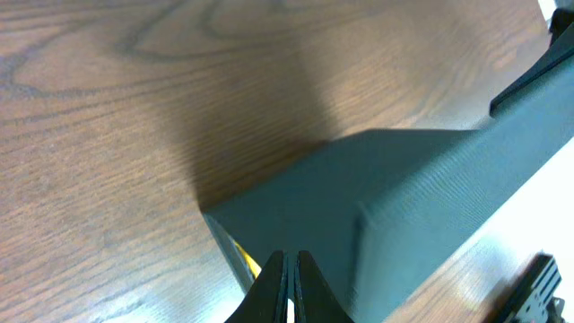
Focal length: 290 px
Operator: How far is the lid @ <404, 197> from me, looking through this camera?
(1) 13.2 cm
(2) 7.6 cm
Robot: 1
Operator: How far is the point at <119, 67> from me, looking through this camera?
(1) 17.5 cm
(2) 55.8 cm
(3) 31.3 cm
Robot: 3
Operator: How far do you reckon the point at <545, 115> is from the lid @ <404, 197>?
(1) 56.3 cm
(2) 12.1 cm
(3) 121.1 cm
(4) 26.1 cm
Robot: 2
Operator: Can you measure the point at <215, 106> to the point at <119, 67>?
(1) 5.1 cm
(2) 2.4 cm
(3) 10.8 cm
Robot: 3
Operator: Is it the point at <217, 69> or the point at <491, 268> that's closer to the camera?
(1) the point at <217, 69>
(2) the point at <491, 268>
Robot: 1
